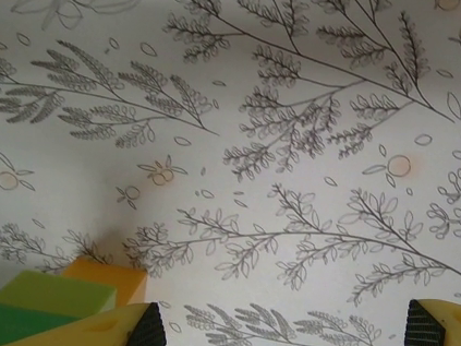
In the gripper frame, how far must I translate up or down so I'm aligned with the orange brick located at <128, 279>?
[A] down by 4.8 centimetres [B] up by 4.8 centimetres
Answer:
[A]
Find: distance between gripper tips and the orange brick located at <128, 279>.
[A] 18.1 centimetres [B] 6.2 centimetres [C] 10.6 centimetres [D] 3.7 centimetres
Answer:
[C]
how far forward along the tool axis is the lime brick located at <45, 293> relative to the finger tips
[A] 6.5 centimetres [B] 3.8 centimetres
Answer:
[B]
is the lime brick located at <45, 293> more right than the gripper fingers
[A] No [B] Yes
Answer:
[A]
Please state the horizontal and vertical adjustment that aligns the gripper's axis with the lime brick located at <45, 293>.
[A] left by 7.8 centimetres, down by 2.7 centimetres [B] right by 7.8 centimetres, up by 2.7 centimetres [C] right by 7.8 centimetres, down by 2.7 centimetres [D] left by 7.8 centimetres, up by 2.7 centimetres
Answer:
[A]
